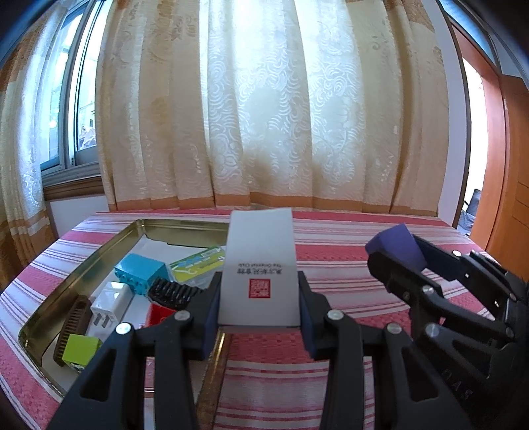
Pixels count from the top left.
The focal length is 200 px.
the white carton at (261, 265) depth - 4.2 inches
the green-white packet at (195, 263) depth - 9.2 inches
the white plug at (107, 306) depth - 6.2 inches
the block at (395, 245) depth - 4.4 inches
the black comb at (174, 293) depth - 6.4 inches
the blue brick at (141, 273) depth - 7.9 inches
